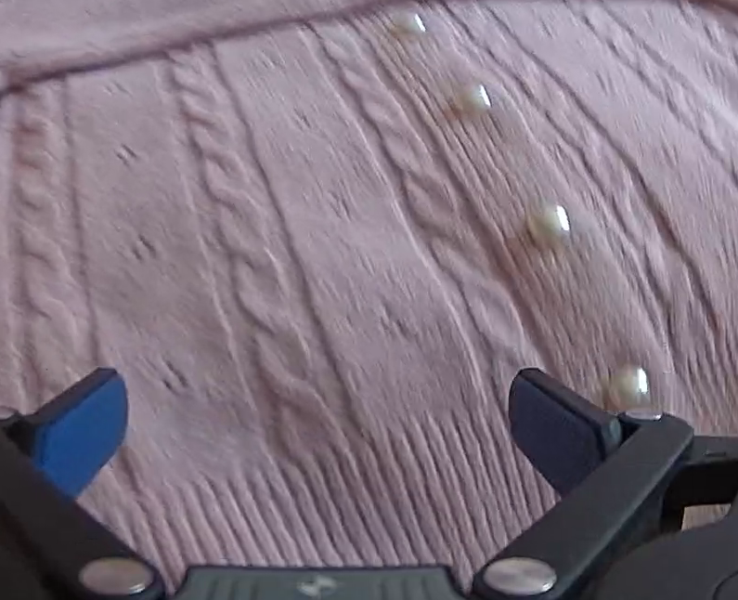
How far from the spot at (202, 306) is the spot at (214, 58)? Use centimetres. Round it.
14 cm

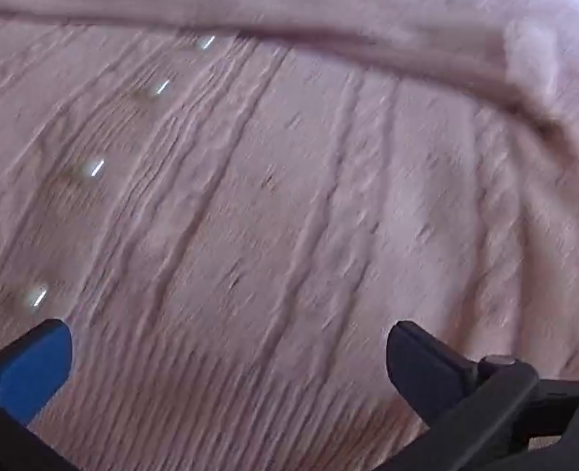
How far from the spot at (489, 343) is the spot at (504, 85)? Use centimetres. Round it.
18 cm

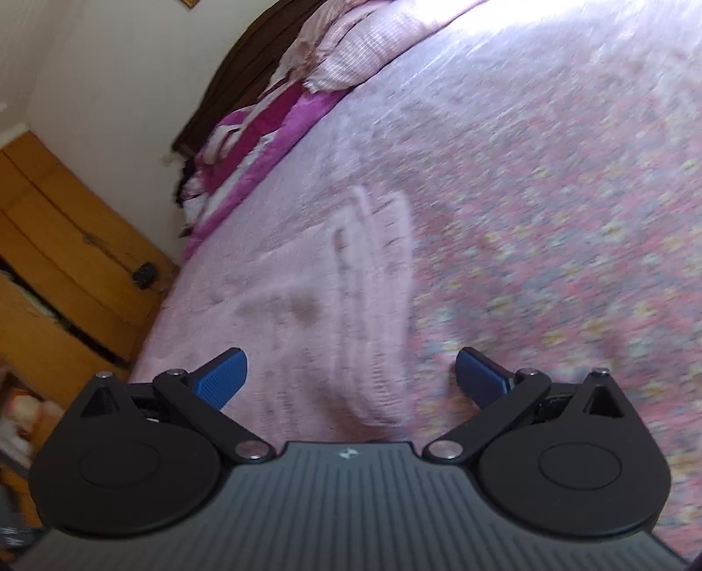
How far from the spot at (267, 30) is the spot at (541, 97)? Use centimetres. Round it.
192 cm

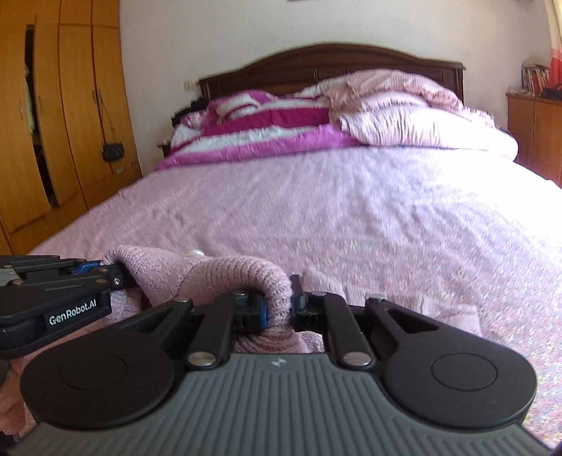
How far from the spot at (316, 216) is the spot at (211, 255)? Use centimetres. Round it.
21 cm

